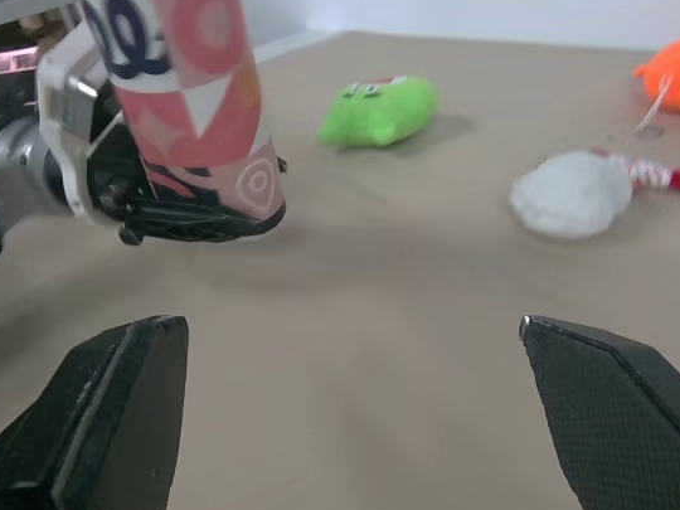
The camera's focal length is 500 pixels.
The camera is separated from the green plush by 43.2 centimetres.
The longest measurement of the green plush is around 10.7 centimetres.
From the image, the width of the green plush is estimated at 5.5 centimetres.
